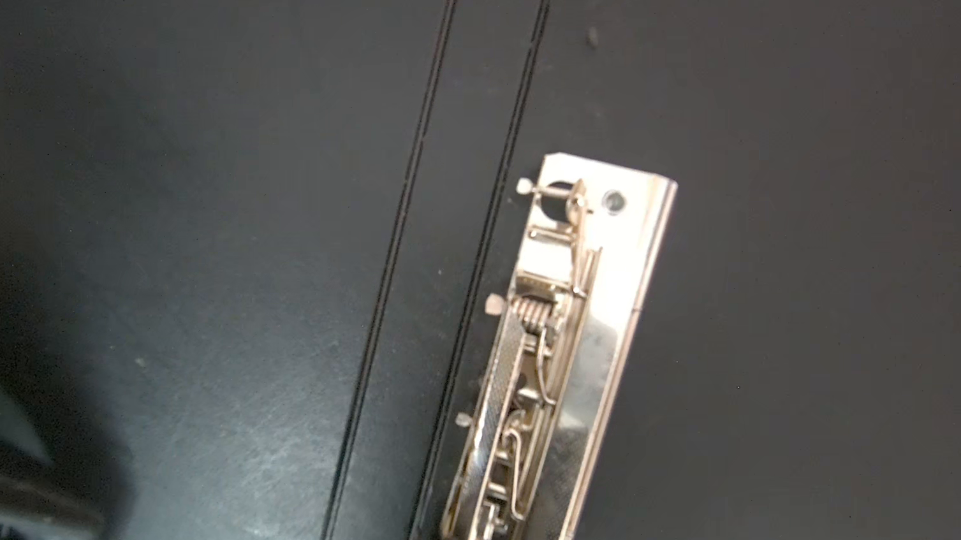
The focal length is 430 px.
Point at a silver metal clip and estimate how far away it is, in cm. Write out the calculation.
Pixel: (597, 223)
Edge pixels: (486, 374), (609, 408)
Size in the image = sqrt((609 - 486)^2 + (408 - 374)^2) = 128 px
Actual size ≈ 3.3 cm
Depth = focal length * actual size / size in the image = 430 * 3.3 / 128 = 11.1 cm
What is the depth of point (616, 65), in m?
0.104
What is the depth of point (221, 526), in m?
0.116
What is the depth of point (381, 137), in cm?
10.7
